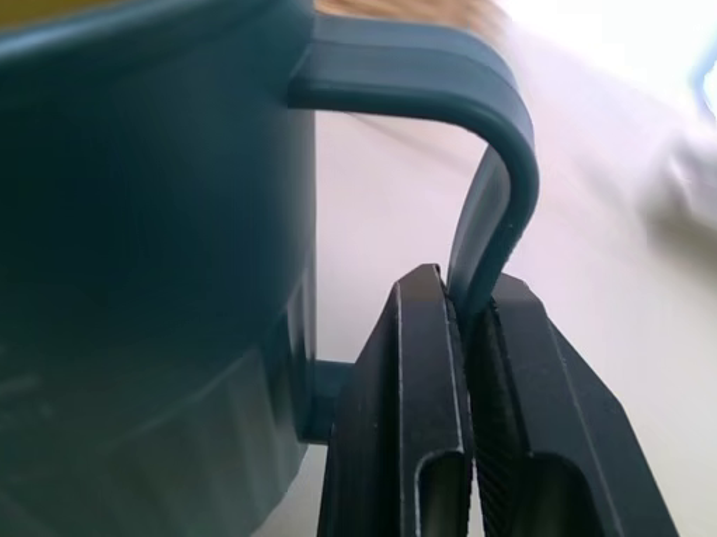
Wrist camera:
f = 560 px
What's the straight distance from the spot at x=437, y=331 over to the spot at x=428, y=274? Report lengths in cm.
Estimated: 1.4 cm.

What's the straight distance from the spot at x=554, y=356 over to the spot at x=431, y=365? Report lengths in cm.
Estimated: 1.5 cm.

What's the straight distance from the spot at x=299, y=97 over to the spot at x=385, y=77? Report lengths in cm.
Estimated: 1.0 cm.

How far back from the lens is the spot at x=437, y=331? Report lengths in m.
I'd estimate 0.069 m.

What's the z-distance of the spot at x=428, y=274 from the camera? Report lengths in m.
I'd say 0.081 m.

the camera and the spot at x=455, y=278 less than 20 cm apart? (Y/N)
Y.

